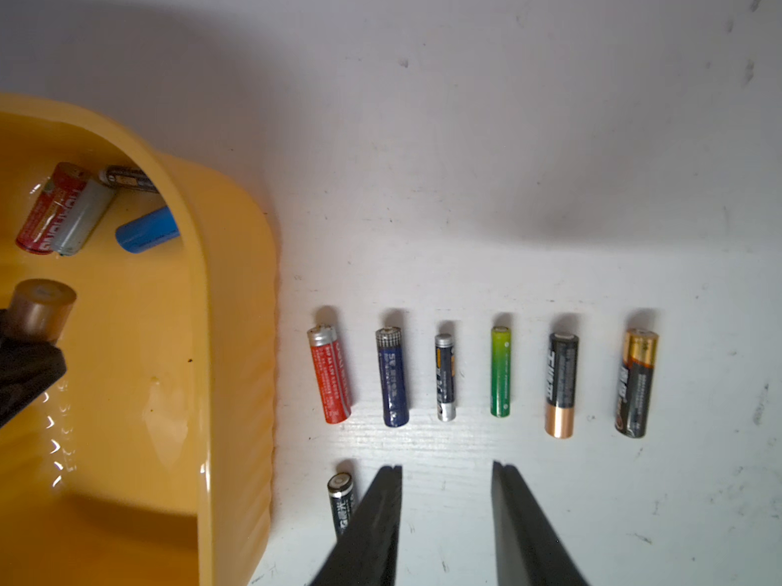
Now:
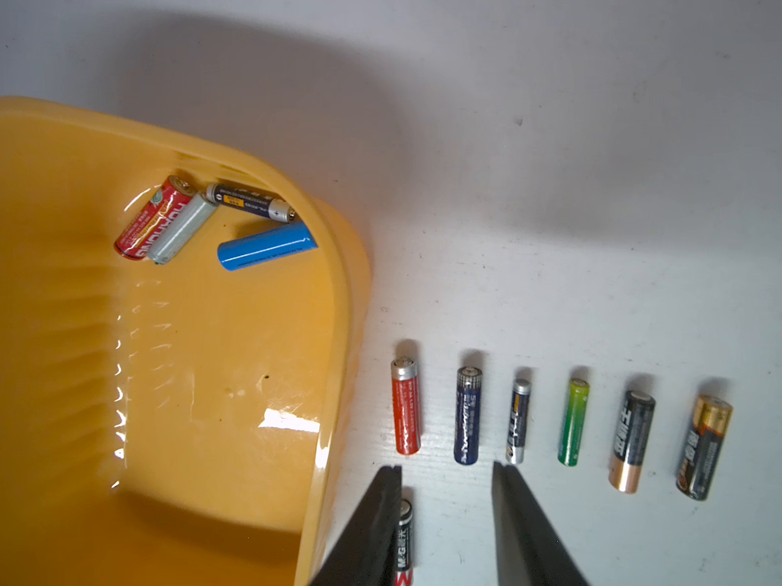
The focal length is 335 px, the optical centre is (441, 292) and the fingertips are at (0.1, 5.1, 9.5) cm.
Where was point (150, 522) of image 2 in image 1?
[98, 522]
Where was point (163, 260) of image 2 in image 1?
[68, 251]
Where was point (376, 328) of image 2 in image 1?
[292, 298]
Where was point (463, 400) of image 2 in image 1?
[384, 360]
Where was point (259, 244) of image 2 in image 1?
[155, 222]
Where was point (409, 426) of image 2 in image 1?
[333, 393]
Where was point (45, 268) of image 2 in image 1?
out of view
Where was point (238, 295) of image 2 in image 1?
[146, 279]
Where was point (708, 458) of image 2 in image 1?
[638, 391]
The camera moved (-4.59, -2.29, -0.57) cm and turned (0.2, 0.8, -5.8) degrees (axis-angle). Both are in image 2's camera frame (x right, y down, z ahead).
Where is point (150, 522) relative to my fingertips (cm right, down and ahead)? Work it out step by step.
In image 1: (98, 522)
Lens distortion: small
Without the rotation = (98, 522) rotated by (-0.2, -0.8, 5.8) degrees = (65, 490)
Disparity in x = 65 - 150 = -85 px
Pixels from centre = 65 - 441 = -376 px
Depth = (focal length * move right - pixels from centre * move ahead) / disparity = (335 * (-4.59) - (-376) * (-0.57)) / (-85) = (-1537.65 - 214.32) / (-85) = -1751.97 / (-85) = 20.6 cm
Right of the camera ~ -18.0 cm
Down from the camera ~ 13.2 cm
From the fingertips = (right, down, depth) - fingertips = (-18.0, 13.2, 20.6) - (0.1, 5.1, 9.5) = (-18.1, 8.1, 11.1) cm
Would the fingertips close on that exact spot? no
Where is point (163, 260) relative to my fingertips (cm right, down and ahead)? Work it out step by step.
In image 1: (68, 251)
Lens distortion: small
Without the rotation = (68, 251) rotated by (-0.2, -0.8, 5.8) degrees = (64, 213)
Disparity in x = 64 - 163 = -99 px
Pixels from centre = 64 - 441 = -377 px
Depth = (focal length * move right - pixels from centre * move ahead) / disparity = (335 * (-4.59) - (-377) * (-0.57)) / (-99) = (-1537.65 - 214.89) / (-99) = -1752.54 / (-99) = 17.7 cm
Right of the camera = (x - centre x) * depth / focal length = (163 - 441) * 17.7 / 335 = -14.7 cm
Down from the camera = (y - centre y) * depth / focal length = (260 - 292) * 17.7 / 335 = -1.7 cm
From the fingertips = (right, down, depth) - fingertips = (-14.7, -1.7, 17.7) - (0.1, 5.1, 9.5) = (-14.8, -6.8, 8.2) cm
Would the fingertips close on that exact spot? no
